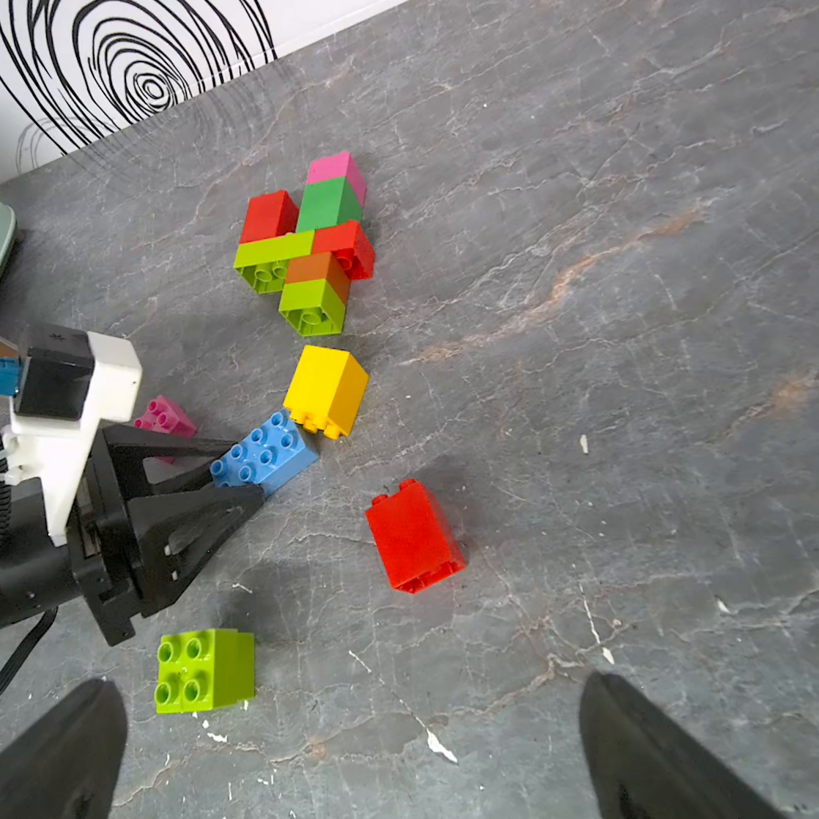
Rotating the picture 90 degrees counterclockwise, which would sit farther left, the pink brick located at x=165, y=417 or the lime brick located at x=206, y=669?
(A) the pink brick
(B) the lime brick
A

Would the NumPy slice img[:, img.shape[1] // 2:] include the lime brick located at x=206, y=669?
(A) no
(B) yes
A

